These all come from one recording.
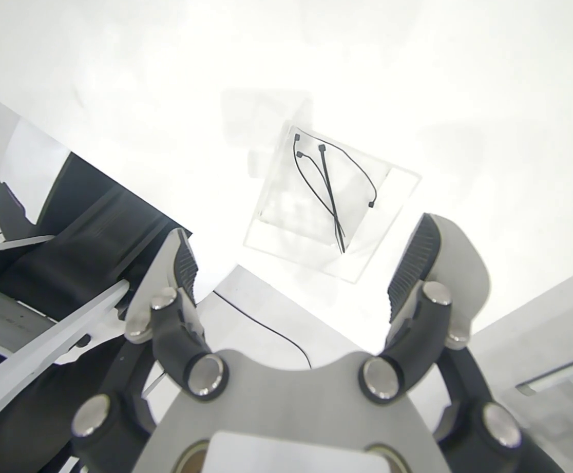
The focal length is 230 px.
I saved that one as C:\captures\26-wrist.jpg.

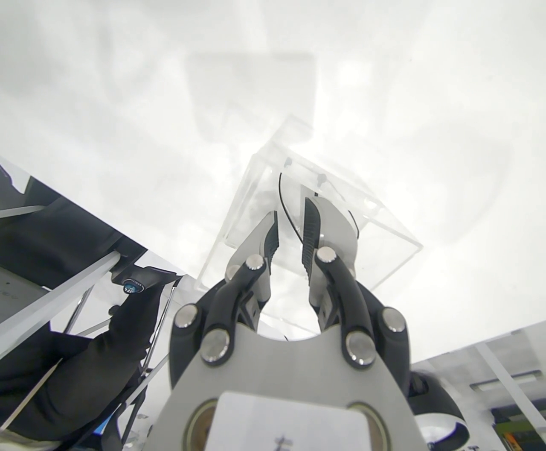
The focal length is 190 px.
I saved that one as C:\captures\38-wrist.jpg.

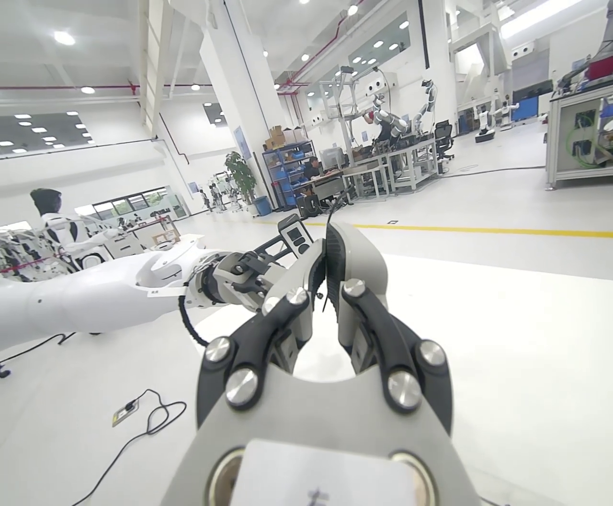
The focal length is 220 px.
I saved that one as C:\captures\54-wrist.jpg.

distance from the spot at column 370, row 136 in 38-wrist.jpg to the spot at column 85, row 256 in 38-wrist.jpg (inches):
27.7
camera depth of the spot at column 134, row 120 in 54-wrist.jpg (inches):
239.3
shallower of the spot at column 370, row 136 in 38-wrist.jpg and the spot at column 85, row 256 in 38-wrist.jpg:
spot at column 370, row 136 in 38-wrist.jpg
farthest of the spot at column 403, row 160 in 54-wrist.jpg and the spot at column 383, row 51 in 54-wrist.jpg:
spot at column 383, row 51 in 54-wrist.jpg
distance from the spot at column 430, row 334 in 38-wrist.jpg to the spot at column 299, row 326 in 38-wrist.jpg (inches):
5.4
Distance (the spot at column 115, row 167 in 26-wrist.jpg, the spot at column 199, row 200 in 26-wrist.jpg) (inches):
2.9
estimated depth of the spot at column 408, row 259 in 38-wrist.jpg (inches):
6.1
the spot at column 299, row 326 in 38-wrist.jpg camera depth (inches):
7.9
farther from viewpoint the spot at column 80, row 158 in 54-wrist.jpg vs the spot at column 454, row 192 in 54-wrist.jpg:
spot at column 80, row 158 in 54-wrist.jpg
